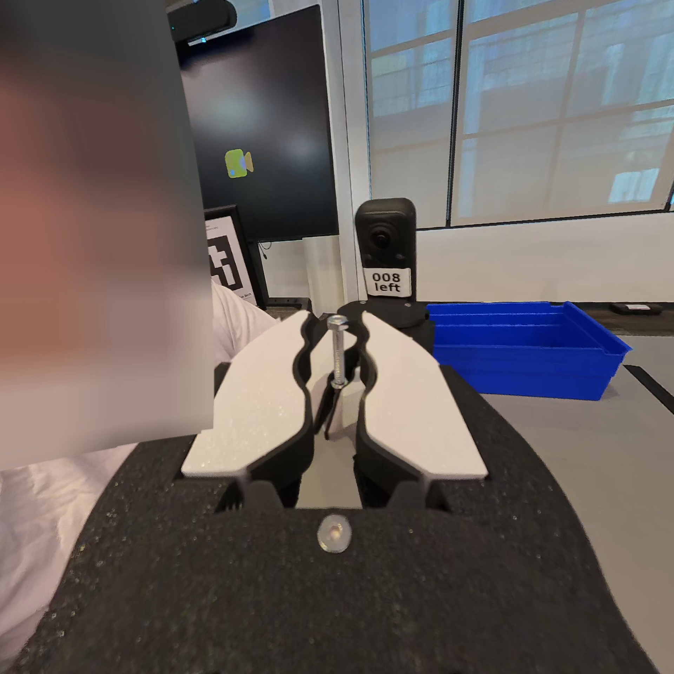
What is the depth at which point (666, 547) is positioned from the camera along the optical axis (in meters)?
0.275

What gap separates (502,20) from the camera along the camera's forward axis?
1.998 metres

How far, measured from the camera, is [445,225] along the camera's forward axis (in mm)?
2651

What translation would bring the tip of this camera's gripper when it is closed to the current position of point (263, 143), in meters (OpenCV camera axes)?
(-0.396, -1.032, 1.381)

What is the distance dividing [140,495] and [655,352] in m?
0.841

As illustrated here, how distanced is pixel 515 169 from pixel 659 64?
90.8 centimetres

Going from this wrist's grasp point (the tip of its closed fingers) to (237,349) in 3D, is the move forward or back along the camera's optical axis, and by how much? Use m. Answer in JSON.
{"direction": "forward", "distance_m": 0.286}

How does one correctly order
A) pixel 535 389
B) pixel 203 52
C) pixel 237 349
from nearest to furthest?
pixel 237 349 → pixel 535 389 → pixel 203 52

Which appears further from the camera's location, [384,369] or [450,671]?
[384,369]

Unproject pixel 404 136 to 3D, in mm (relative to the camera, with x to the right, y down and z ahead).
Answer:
(588, -1745, 2459)

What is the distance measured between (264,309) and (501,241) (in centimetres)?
246.0

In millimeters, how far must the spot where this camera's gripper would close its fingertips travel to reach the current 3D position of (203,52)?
2004

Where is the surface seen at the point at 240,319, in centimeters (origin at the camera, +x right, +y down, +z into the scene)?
(-14.8, -2.7, 43.5)

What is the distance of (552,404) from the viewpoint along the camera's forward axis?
46.9 cm

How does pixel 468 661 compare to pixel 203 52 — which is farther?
pixel 203 52

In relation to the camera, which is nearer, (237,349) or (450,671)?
(450,671)

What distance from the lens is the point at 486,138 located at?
7.551 ft

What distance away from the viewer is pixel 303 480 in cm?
39.4

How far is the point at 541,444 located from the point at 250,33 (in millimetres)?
1961

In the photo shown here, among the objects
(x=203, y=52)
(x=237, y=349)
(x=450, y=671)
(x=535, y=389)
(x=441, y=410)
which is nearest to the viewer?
(x=450, y=671)

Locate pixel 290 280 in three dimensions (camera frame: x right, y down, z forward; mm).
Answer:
(-540, -658, 3305)

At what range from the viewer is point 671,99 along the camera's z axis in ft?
6.308

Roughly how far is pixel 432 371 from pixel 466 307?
61.5cm

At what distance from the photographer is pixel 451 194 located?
2533mm

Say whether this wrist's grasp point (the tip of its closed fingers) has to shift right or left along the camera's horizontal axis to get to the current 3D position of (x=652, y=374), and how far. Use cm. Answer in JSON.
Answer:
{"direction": "right", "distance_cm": 56.5}

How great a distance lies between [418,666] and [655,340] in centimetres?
87.4

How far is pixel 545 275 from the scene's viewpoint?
2517 millimetres
